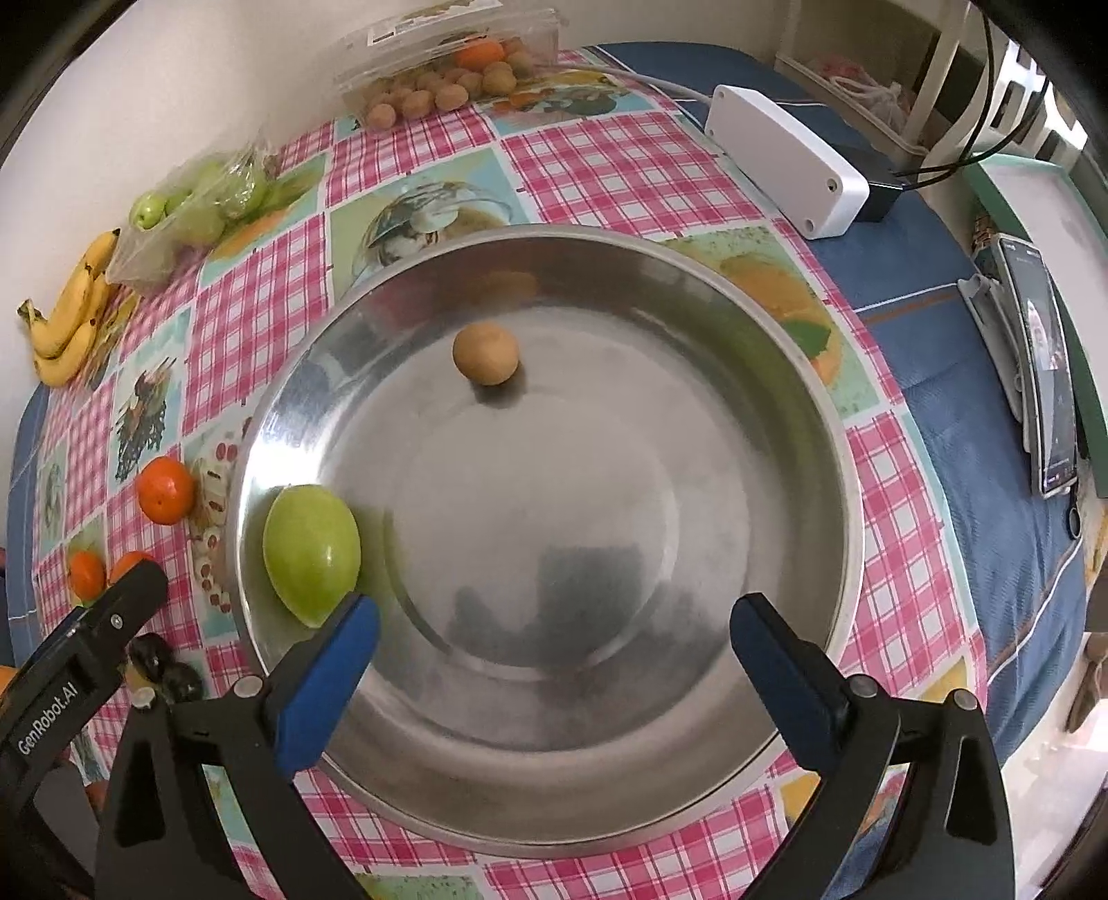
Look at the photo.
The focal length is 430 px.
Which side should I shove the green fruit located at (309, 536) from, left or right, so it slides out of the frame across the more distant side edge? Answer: Left
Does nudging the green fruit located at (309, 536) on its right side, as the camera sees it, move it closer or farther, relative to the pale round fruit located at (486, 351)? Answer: Farther
